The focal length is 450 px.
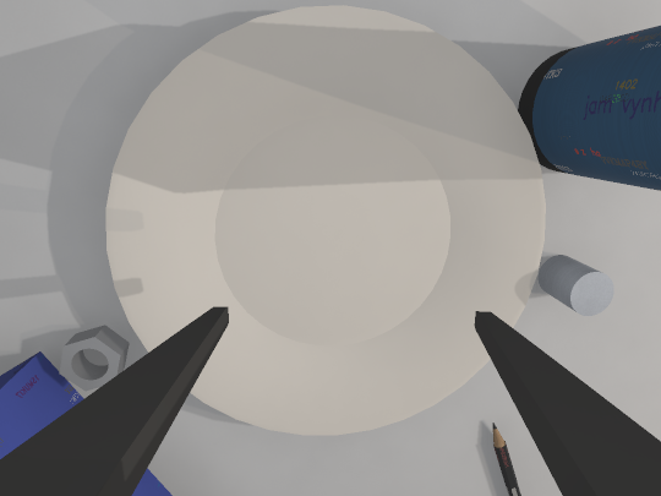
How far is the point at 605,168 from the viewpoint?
7.11 inches

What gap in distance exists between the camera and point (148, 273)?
217 millimetres

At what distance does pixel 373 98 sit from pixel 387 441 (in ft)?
0.641

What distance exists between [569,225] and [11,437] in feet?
0.933

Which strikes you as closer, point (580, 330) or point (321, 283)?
point (321, 283)

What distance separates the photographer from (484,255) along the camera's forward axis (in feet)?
0.774

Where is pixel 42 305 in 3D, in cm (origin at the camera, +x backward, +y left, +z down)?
(-23.0, 14.1, 2.8)

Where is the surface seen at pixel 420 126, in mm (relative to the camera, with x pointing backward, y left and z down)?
(-218, -44, -59)

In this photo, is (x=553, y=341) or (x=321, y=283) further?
(x=553, y=341)

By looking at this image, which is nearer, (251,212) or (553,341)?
(251,212)

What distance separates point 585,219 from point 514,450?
14.9 centimetres

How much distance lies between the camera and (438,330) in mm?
246

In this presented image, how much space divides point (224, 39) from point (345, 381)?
17.7 centimetres

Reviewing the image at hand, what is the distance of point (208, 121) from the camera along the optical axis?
0.204 m

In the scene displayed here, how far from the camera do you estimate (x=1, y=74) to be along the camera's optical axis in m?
0.201

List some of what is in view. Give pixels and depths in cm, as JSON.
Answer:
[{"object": "plate", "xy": [327, 217], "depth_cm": 22.9}, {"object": "nut", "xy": [87, 369], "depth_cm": 23.6}, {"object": "cylinder", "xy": [575, 284], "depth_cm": 22.4}, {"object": "bottle", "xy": [645, 108], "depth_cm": 14.5}, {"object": "pencil", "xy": [509, 479], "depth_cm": 28.1}]

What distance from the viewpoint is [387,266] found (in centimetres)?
23.9

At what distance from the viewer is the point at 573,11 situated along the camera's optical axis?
0.217 metres
